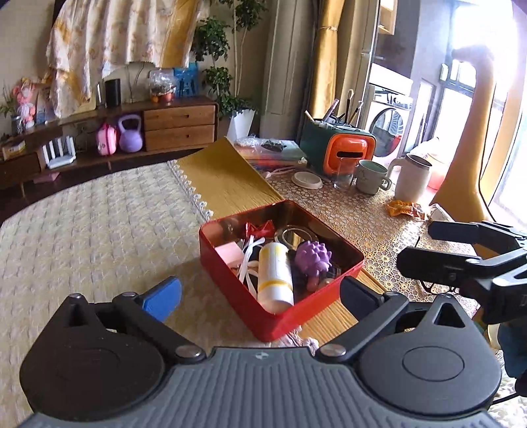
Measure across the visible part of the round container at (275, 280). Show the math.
Real span ≈ 4.3 cm
Opposite edges: (258, 278), (291, 278)
Span in the image = 291 − 258 = 33 px
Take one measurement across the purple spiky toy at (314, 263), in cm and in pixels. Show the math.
Real span ≈ 4.7 cm
Opposite edges: (300, 270), (331, 256)
Span in the image = √((331 − 300)² + (270 − 256)²) = 34 px
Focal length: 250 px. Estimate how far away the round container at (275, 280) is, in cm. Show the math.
Distance from the camera = focal length × real span ÷ span in the image = 250 × 4.3 ÷ 33 = 32.6 cm
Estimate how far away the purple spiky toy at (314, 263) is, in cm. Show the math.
Distance from the camera = focal length × real span ÷ span in the image = 250 × 4.7 ÷ 34 = 34.6 cm
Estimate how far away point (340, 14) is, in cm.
119.3
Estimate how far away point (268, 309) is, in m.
0.273
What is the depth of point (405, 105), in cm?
186.1
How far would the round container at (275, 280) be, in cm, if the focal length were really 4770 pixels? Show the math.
Distance from the camera = focal length × real span ÷ span in the image = 4770 × 4.3 ÷ 33 = 621.5 cm
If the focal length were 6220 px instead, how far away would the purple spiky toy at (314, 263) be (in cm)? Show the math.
Distance from the camera = focal length × real span ÷ span in the image = 6220 × 4.7 ÷ 34 = 859.8 cm
